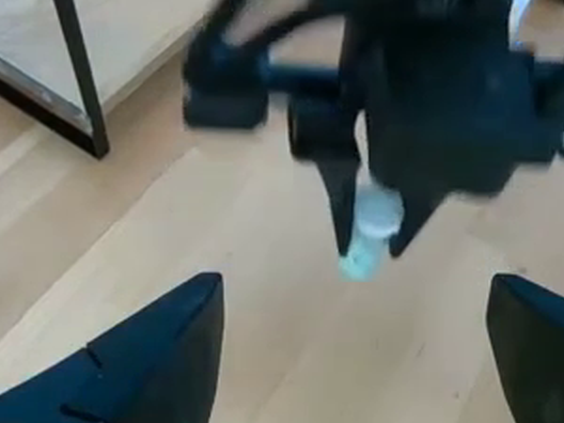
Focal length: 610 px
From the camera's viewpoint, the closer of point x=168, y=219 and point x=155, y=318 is point x=155, y=318.
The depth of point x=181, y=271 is 14.6 inches.
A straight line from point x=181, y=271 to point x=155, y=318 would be 11.4 inches long.
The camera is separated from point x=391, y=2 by 8.3 inches.
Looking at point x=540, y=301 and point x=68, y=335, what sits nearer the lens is point x=540, y=301.
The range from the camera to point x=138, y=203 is 15.5 inches.
